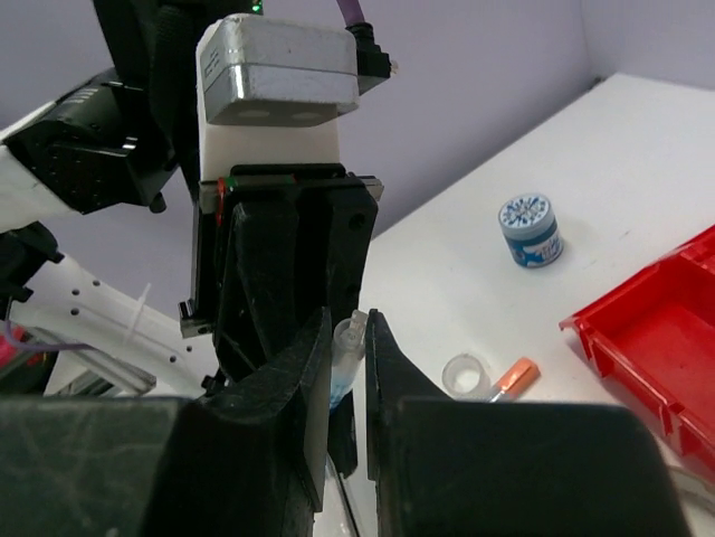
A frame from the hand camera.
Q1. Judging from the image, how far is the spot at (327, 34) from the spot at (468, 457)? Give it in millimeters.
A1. 127 mm.

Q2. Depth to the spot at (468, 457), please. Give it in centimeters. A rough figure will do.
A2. 3 cm.

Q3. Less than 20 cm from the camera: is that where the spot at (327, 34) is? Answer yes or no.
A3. Yes.

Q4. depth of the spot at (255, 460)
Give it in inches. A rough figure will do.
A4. 2 in.

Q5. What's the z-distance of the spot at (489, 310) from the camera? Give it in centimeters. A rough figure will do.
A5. 53 cm.

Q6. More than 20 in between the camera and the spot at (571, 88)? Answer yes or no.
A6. Yes.

